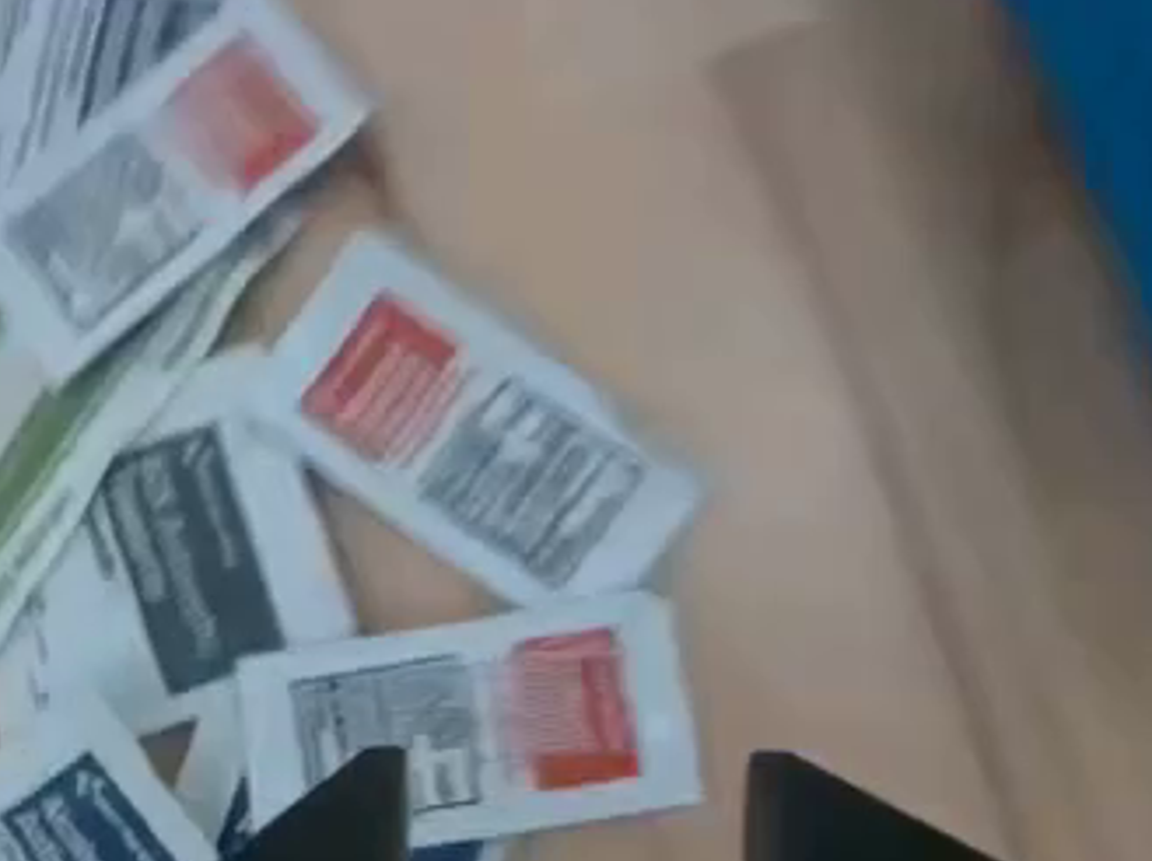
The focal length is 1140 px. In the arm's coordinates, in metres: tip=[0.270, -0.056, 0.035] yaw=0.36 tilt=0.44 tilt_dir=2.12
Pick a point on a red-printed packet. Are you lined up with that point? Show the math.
Red-printed packet: pixel (526, 701)
Spot straight below the gripper: (575, 756)
Error right in the image ≈ -0.007 m
Error up in the image ≈ 0.007 m
Image right, in the arm's axes = (cos(yaw), sin(yaw)) = (cos(0.36), sin(0.36)) = (0.936, 0.352)
Image up, in the arm's axes = (-sin(yaw), cos(yaw)) = (-0.352, 0.936)
Move = error right · image right + error up · image up = -0.007 · (0.936, 0.352) + 0.007 · (-0.352, 0.936) = (-0.009, 0.004) m
New position = tip + move = (0.270, -0.056) + (-0.009, 0.004) = (0.261, -0.052) m
Distance to move = √((-0.009)² + 0.004²) = 0.010 m
Lined up (within 0.02 m)? 0.010 < 0.02, so yes
